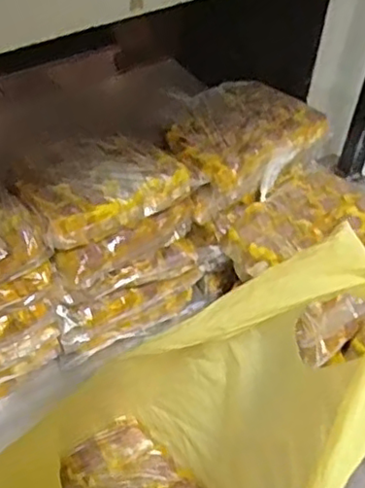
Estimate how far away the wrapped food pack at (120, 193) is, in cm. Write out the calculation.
Opposite edges: (47, 237), (187, 166)
Actual size ≈ 14.4 cm
Apparent size = sqrt((187 - 47)^2 + (237 - 166)^2) = 157 px
Focal length ≈ 630 px
Distance = focal length * actual size / apparent size = 630 * 14.4 / 157 = 57.8 cm
